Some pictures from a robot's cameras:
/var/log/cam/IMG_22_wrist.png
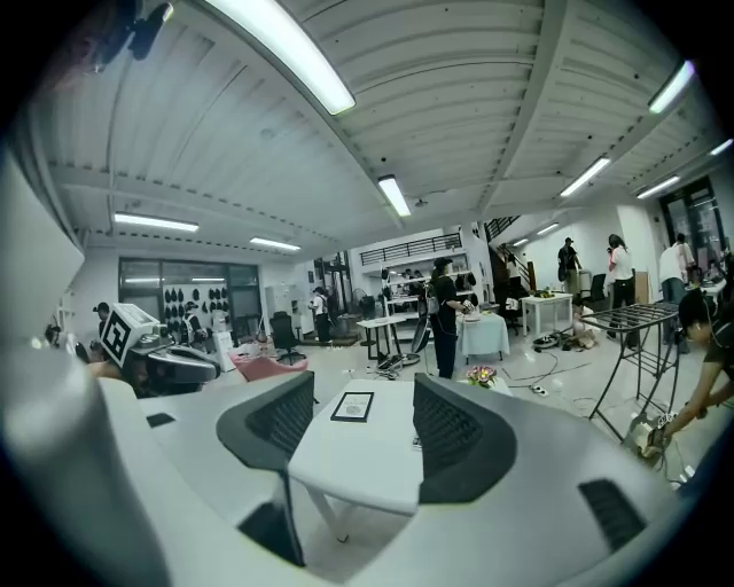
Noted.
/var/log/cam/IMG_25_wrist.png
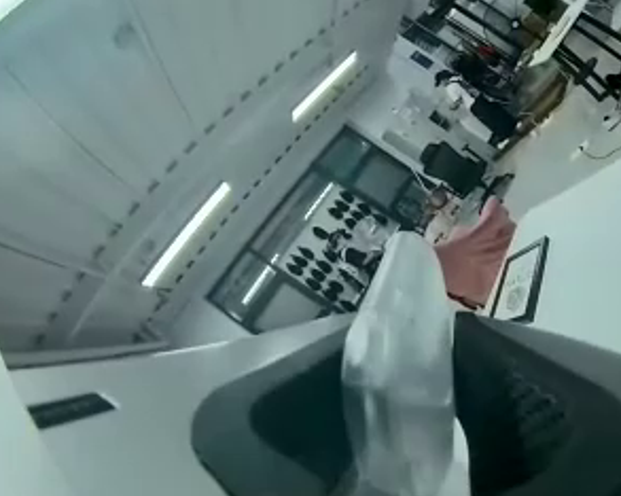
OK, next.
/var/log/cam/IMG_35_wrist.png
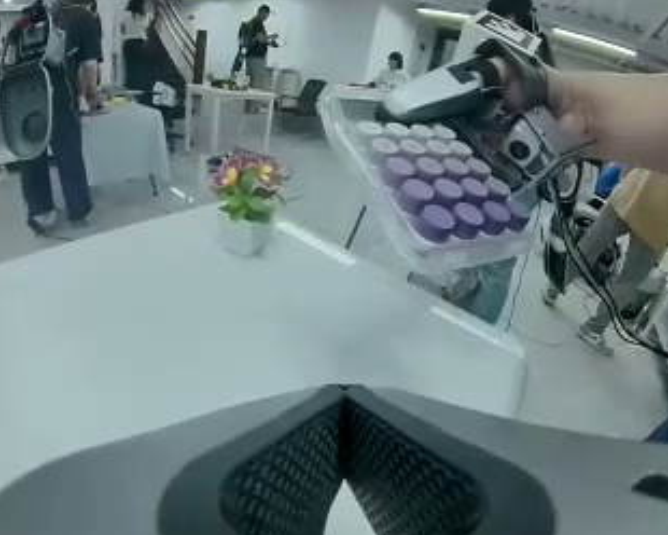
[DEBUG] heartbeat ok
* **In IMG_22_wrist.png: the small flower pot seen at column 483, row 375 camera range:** 55 cm
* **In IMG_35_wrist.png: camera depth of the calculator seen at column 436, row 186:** 16 cm
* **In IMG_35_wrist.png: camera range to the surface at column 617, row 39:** 308 cm
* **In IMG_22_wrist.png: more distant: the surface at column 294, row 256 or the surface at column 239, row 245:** the surface at column 294, row 256
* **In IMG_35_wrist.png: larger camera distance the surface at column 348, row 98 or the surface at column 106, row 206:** the surface at column 106, row 206
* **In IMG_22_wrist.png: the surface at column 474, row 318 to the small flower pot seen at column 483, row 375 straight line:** 228 cm
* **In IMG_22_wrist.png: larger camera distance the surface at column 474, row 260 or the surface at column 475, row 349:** the surface at column 474, row 260
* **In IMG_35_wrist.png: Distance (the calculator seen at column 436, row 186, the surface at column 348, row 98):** 11 cm
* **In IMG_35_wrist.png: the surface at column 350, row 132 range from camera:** 20 cm
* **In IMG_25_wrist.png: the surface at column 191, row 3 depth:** 178 cm
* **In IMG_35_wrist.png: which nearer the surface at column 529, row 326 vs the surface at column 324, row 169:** the surface at column 529, row 326
